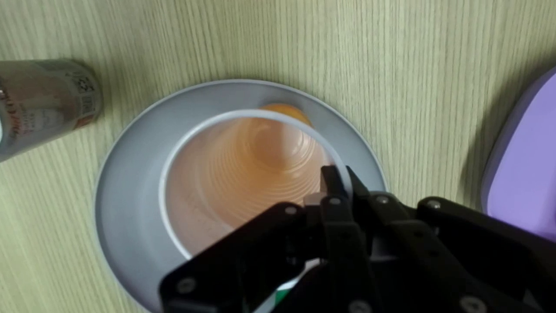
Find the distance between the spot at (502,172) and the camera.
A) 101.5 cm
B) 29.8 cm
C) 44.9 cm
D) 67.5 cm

B

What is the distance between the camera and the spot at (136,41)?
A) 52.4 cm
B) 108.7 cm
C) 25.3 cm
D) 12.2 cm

C

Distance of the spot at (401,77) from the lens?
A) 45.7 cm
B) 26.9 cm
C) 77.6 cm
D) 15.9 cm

B

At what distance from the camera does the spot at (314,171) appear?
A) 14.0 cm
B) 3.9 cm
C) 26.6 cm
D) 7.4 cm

C

